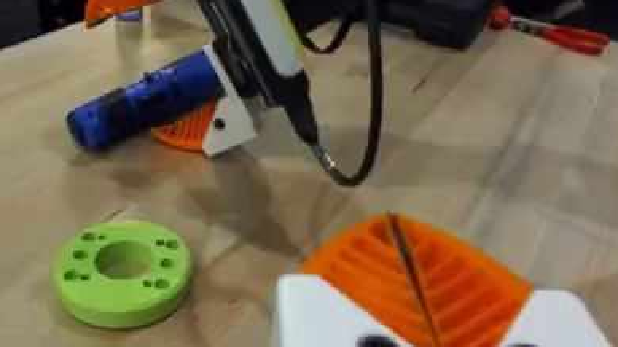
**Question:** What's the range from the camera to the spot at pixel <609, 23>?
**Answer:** Somewhere near 101.3 cm.

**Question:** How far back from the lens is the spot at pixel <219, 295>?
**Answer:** It's 38.5 cm away.

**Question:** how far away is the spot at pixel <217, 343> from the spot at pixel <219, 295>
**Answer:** Around 4.1 cm.

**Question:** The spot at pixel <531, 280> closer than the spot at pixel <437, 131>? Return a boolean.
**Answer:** true

